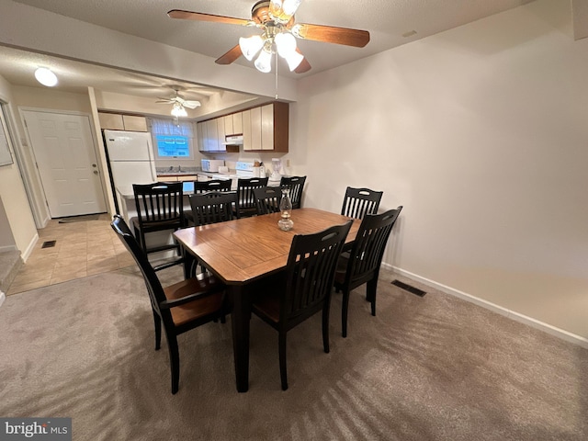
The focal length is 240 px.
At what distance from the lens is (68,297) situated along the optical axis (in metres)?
2.22

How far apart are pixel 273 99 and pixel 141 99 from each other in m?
3.09

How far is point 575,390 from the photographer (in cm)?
142

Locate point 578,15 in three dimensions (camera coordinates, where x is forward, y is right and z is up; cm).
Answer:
(136, 161, 116)

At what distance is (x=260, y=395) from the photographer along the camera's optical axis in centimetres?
135

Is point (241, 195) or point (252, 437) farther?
point (241, 195)

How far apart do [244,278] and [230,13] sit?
207cm

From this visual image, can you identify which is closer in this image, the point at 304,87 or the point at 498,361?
the point at 498,361

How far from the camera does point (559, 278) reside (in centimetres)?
180

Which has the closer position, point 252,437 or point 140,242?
point 252,437

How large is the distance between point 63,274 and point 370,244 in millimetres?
3238

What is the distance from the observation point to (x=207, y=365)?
1.54 metres

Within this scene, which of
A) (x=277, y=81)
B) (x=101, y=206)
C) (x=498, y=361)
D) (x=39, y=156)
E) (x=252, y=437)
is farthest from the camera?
(x=101, y=206)

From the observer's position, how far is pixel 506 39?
1.80 m

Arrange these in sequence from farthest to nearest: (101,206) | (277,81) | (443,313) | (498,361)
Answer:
(101,206), (277,81), (443,313), (498,361)

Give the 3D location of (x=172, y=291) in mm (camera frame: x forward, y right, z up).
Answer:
(1525, -777, -454)

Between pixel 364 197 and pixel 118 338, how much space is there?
97.5 inches

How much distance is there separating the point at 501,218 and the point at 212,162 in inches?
208

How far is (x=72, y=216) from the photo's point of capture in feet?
15.8

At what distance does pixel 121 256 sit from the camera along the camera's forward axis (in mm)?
3094

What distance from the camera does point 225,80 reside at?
288cm

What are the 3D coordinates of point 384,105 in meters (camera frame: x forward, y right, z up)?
(2.60, 0.98, 1.25)

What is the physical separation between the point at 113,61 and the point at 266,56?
61.3 inches
